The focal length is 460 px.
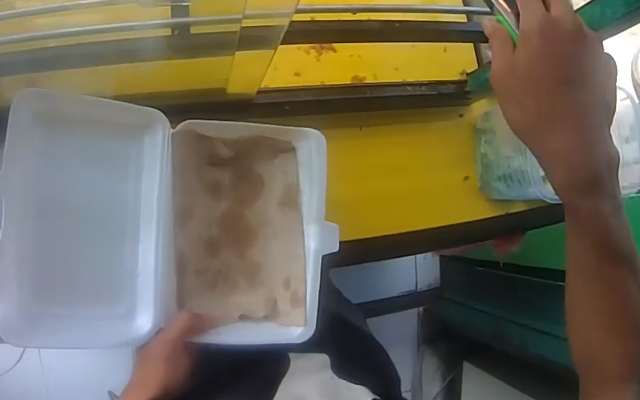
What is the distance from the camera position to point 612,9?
0.908 feet

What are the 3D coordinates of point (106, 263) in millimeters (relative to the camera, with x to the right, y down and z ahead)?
(-166, 54, 333)

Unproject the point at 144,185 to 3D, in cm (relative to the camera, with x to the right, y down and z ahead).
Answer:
(-14.0, -1.0, 34.7)

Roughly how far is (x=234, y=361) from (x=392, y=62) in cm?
34.4

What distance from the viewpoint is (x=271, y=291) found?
401 mm

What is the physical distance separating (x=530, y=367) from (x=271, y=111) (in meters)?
0.901

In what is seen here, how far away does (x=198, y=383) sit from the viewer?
1.149 feet

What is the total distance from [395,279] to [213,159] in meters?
1.099

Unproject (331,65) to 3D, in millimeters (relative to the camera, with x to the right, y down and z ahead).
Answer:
(15, -139, 465)

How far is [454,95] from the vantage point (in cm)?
52.7

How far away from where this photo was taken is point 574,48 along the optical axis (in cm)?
24.5

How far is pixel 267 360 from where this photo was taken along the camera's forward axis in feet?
1.223

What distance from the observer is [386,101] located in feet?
1.622

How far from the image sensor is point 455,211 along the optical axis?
0.540 m

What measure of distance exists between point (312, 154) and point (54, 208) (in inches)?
8.41

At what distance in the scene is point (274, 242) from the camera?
15.84 inches
